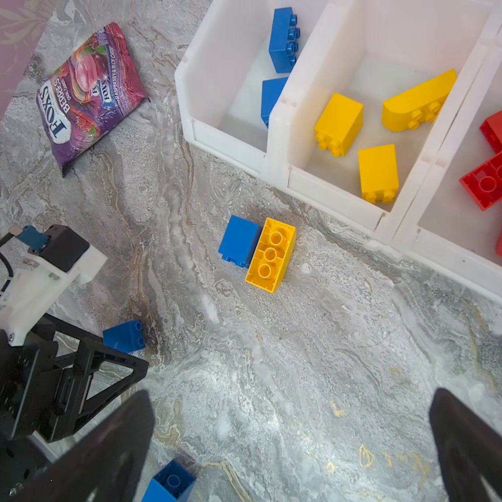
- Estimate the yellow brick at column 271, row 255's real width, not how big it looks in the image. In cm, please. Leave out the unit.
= 3.8
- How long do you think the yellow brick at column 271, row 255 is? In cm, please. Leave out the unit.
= 6.6
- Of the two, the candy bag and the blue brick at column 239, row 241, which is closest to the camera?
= blue brick
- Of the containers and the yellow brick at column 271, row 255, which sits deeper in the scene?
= yellow brick
